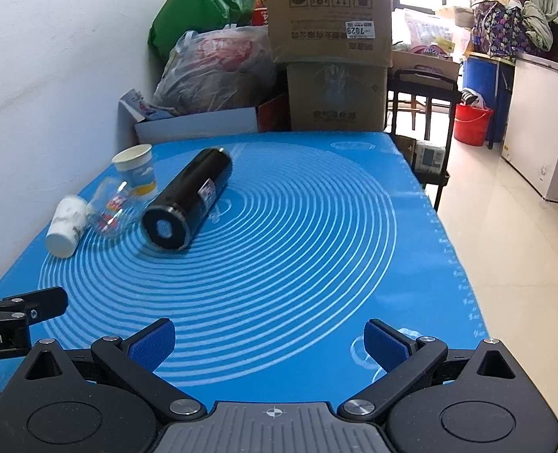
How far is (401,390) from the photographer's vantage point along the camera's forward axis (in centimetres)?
5.9

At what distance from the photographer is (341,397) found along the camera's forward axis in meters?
0.190

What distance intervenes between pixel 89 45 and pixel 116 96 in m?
0.181

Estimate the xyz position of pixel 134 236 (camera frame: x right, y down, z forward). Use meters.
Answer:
(-0.207, 0.012, 0.387)

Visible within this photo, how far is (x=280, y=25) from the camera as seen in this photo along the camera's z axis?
528mm

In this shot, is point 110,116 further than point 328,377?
Yes

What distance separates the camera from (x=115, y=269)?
0.333 m

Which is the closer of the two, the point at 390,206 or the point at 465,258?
the point at 390,206

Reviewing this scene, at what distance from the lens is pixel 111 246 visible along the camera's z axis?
376 mm

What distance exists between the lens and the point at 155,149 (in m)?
0.709

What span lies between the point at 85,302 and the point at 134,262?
8.2 cm

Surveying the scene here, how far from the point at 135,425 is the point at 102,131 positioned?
2.601ft

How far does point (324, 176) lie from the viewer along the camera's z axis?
18.92 inches

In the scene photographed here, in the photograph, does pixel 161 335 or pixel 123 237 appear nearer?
pixel 161 335

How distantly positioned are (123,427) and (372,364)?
0.696 ft

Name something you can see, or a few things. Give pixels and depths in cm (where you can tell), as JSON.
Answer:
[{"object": "white freezer", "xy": [544, 126]}, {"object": "red bucket", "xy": [471, 124], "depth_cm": 182.0}]

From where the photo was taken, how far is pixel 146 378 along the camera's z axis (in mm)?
63

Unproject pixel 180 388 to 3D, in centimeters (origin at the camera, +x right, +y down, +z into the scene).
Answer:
(-8.0, 13.0, 20.4)
